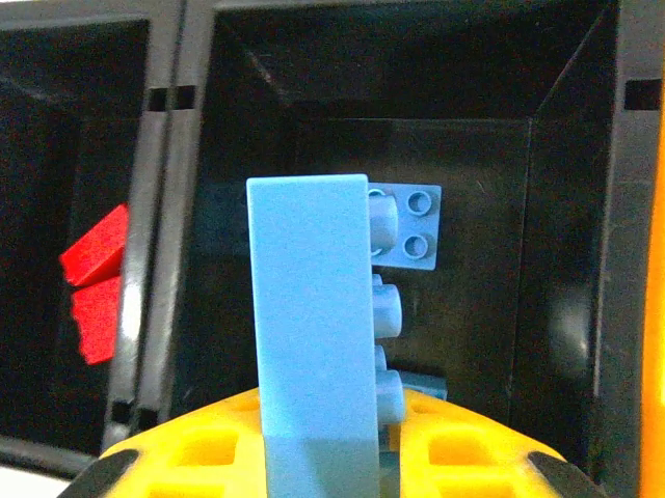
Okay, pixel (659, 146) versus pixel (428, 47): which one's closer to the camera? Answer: pixel (659, 146)
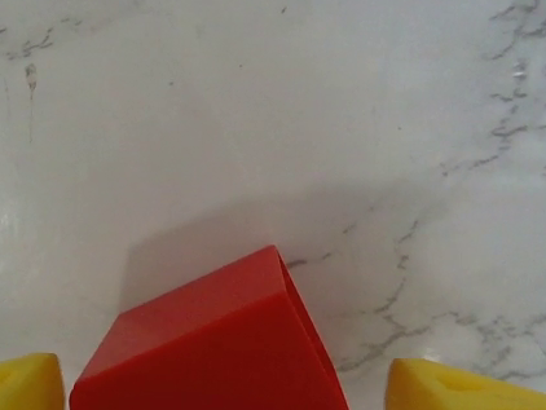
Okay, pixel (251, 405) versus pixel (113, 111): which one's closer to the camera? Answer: pixel (251, 405)
